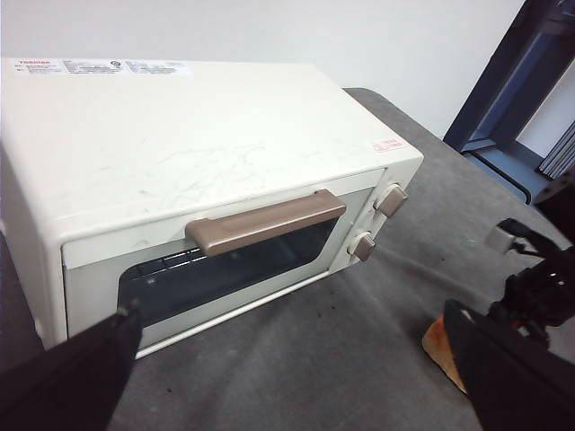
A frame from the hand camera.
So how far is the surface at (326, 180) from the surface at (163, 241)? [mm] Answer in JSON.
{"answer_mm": 146}
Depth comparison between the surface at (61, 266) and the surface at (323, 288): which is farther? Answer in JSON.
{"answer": "surface at (323, 288)"}
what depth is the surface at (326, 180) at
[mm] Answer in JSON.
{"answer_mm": 350}
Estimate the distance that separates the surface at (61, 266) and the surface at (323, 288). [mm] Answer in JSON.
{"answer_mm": 350}
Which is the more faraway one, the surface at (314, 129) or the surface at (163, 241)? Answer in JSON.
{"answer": "surface at (314, 129)"}
